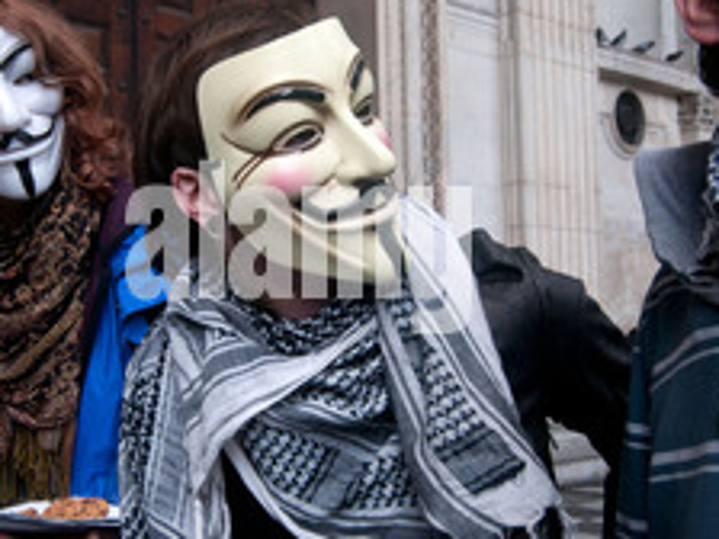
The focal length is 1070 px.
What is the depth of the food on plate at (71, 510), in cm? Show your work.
Edges: (24, 510), (111, 510)
Actual span ≈ 15.9 cm
Apparent span = 111 − 24 = 87 px
Distance = focal length × actual span ÷ apparent span = 1070 × 15.9 ÷ 87 = 195.6 cm
